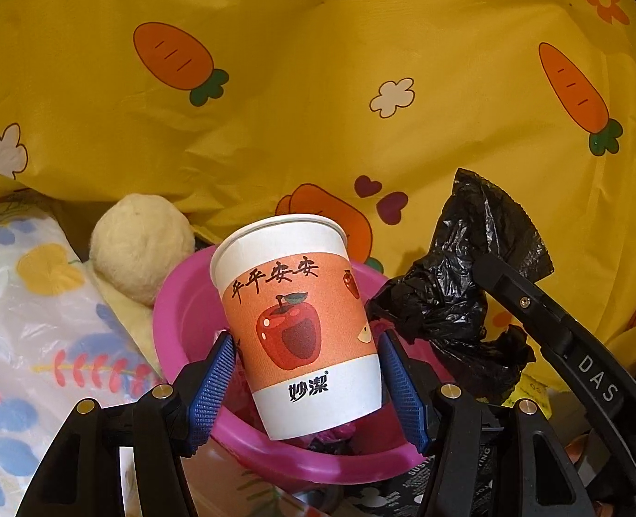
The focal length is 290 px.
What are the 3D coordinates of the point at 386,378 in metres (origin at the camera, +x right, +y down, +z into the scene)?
(0.026, 0.046, 0.099)

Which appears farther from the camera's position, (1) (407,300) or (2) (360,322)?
(1) (407,300)

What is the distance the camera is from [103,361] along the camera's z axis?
0.16 metres

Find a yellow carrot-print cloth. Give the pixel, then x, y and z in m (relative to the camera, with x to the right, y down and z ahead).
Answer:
(311, 88), at (-0.008, -0.259, 0.374)

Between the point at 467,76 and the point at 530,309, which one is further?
the point at 467,76

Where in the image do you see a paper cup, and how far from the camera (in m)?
(297,324), 0.093 m

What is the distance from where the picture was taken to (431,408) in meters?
0.07

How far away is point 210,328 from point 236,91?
1.143ft

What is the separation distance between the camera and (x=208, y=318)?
0.23 metres

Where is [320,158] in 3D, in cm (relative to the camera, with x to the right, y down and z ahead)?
(0.5, -14.2, 38.2)

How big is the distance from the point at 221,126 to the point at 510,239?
16.59 inches

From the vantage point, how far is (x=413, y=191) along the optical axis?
0.36 m

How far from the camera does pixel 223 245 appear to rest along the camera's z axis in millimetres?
109

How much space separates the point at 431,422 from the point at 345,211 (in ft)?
1.16

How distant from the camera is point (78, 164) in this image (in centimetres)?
22.9

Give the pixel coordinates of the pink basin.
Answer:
(181, 315)

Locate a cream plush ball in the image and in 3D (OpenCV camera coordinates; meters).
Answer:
(140, 245), at (-0.191, -0.015, 0.261)

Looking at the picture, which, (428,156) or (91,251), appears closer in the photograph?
(91,251)

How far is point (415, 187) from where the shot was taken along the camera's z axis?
1.165 ft

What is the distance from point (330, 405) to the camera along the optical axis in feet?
0.28

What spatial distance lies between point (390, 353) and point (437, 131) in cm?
31.1

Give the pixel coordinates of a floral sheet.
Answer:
(10, 319)
